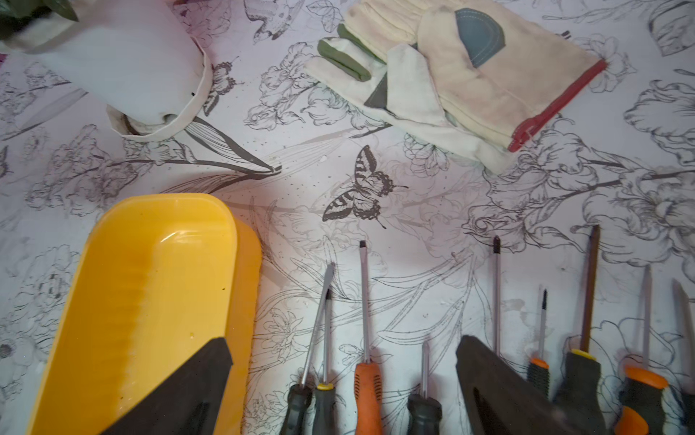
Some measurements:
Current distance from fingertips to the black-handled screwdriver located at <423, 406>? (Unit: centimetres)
13.3 centimetres
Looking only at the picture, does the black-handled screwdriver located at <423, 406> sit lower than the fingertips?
Yes
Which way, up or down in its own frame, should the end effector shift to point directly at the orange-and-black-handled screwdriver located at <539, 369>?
Down
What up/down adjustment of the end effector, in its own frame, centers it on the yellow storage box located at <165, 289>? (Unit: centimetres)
10.6 centimetres down
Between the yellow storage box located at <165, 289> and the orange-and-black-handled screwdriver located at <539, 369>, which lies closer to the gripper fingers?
The orange-and-black-handled screwdriver
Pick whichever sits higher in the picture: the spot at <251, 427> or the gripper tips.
The gripper tips
